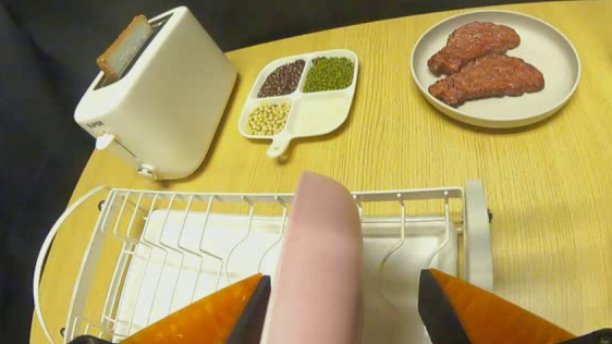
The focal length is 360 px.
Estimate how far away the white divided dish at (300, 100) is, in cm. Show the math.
Physical size ≈ 16.9 cm
Opposite edges: (239, 127), (357, 69)
Size in the image = √((357 − 239)² + (127 − 69)²) = 131 px
Distance from the camera = focal length × physical size ÷ size in the image = 360 × 16.9 ÷ 131 = 46.4 cm
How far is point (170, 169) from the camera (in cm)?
38.8
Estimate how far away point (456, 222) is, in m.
0.27
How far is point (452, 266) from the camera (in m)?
0.24
